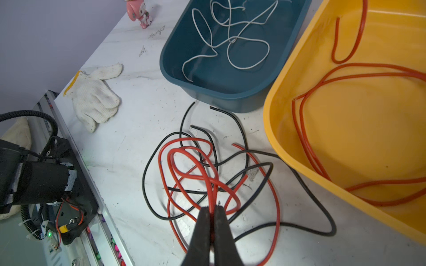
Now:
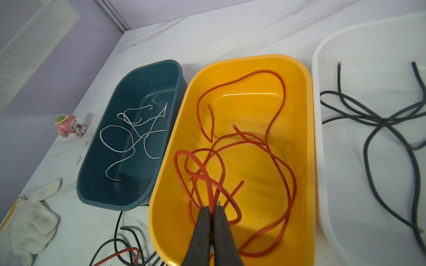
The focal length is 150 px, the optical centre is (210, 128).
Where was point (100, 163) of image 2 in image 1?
[180, 52]
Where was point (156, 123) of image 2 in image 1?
[246, 30]
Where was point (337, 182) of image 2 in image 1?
out of view
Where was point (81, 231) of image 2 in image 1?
[144, 117]
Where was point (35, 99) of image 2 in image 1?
out of view
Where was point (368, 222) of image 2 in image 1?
out of view
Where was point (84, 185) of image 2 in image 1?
[167, 65]
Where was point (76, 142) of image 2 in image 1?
[140, 32]
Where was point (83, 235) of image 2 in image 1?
[145, 122]
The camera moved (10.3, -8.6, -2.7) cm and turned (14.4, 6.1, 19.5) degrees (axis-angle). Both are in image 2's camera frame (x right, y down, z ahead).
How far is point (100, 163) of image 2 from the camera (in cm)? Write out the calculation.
Same point in image 1: (180, 52)
Lens distortion: small, but non-square pixels can throw off triangulation
Depth by eye ≈ 27.3 cm
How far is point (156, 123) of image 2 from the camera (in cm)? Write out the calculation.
Same point in image 1: (246, 30)
Lens distortion: small, but non-square pixels can throw off triangulation
Depth by eye ≈ 31.5 cm
